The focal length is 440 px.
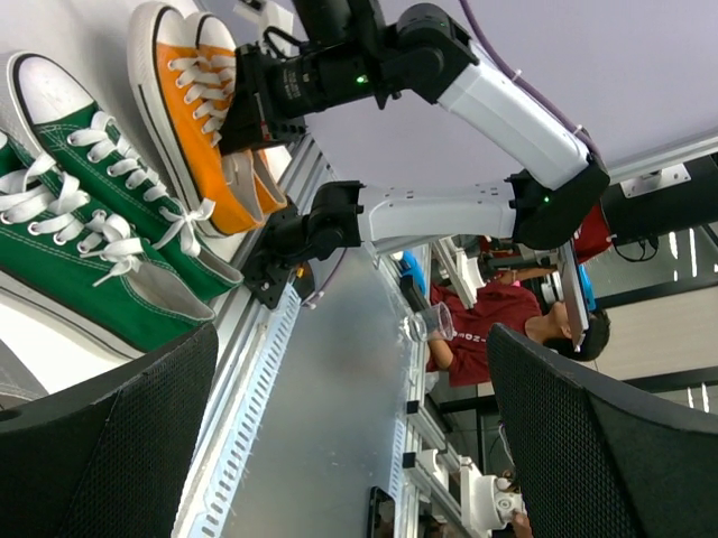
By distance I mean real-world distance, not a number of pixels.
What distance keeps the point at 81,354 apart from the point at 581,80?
0.801 meters

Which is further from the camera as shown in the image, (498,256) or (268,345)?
(498,256)

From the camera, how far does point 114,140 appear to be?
1.253ft

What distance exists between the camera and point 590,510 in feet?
0.264

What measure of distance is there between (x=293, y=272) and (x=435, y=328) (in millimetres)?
492

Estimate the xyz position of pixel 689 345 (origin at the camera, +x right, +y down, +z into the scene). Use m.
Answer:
(2.874, 0.650, 3.800)

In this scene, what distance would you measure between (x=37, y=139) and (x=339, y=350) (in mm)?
511

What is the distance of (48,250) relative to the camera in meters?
0.319

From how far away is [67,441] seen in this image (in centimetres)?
6.9

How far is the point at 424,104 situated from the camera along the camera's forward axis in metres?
0.804

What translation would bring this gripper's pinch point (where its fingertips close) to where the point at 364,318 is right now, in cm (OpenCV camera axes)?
(1.1, 7.4, 70.5)

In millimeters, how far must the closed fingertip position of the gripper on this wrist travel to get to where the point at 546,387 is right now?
69

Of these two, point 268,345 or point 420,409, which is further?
point 420,409

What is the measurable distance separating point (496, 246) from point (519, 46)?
89.3 centimetres

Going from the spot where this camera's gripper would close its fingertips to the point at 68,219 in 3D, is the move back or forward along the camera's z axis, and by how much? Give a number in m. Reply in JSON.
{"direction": "forward", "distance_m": 0.180}

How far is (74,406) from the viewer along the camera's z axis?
75mm

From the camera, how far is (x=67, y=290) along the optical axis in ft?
1.073

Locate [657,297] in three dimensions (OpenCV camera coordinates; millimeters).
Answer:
(2879, 253, 4213)

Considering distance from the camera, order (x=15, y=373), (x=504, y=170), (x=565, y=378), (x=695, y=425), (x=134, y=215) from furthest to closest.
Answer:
(x=504, y=170) > (x=134, y=215) > (x=15, y=373) > (x=565, y=378) > (x=695, y=425)

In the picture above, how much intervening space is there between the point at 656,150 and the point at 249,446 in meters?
0.831

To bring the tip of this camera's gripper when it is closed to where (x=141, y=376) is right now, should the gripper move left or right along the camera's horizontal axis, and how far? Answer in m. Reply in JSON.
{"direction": "left", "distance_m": 0.043}

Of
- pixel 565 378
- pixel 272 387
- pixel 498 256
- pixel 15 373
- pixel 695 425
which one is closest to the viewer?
pixel 695 425

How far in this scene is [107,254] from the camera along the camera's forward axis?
0.347 m

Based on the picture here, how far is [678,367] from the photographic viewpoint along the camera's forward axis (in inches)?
146.20

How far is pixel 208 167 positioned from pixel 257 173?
0.266ft

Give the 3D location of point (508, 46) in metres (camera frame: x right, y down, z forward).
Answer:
(0.240, -0.364, 0.706)
